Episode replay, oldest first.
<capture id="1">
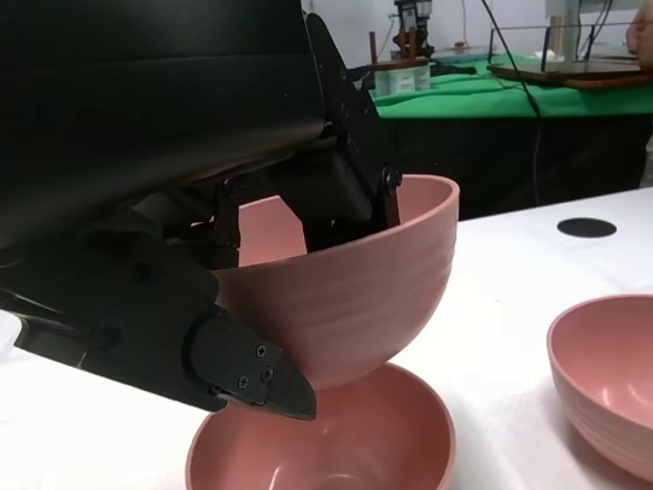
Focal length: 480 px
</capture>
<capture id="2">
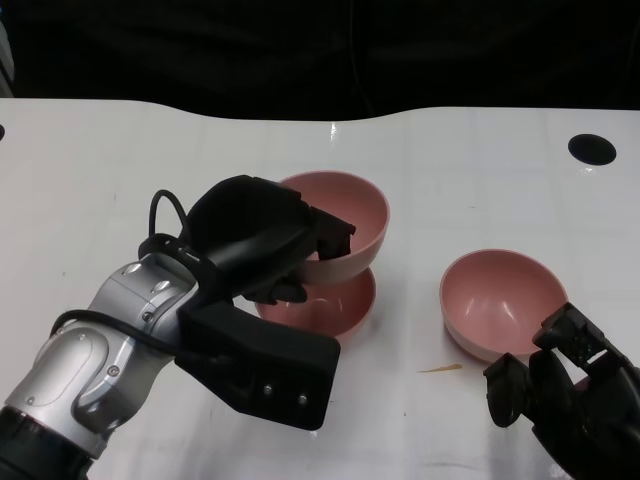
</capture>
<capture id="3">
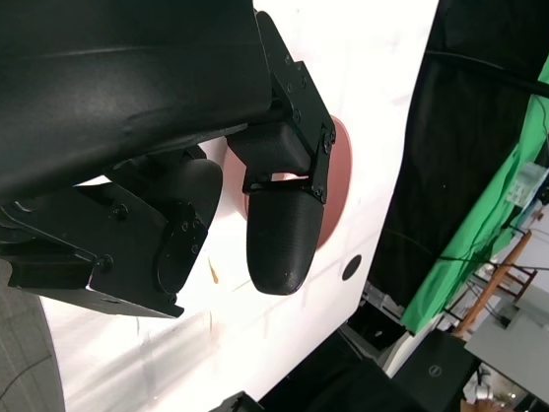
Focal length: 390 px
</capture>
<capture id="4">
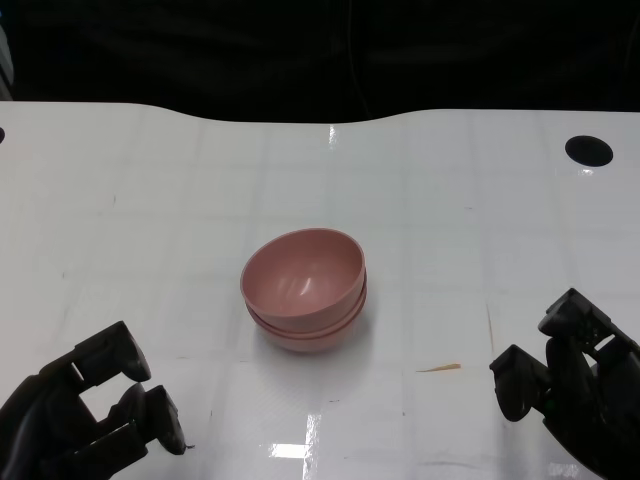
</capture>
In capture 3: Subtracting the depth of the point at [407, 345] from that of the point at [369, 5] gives -88.0 centimetres.
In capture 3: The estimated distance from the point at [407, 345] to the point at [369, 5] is 116.3 centimetres.
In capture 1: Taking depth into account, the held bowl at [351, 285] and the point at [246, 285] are 2.8 centimetres apart.
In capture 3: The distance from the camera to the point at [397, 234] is 108.8 centimetres.
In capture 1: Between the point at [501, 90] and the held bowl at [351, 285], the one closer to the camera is the held bowl at [351, 285].
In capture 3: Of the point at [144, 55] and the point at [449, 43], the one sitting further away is the point at [449, 43].
